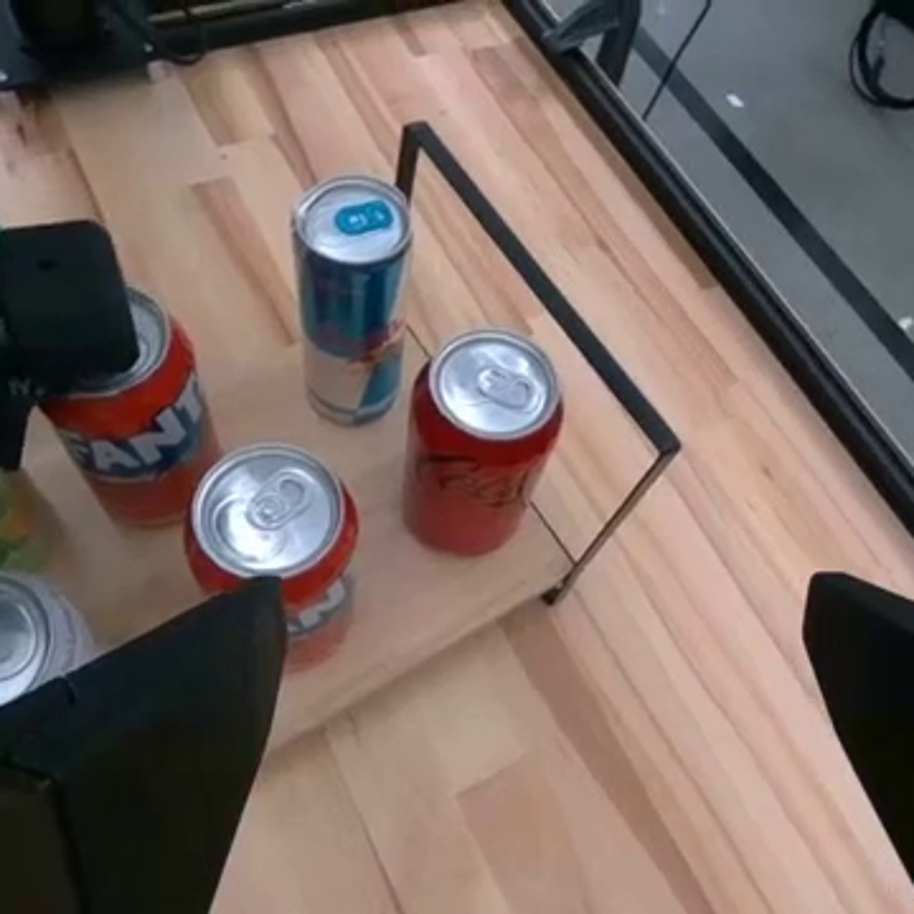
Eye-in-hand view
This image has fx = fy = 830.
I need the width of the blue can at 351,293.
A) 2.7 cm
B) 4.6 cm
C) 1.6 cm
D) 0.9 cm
B
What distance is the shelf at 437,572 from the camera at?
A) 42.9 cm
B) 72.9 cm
A
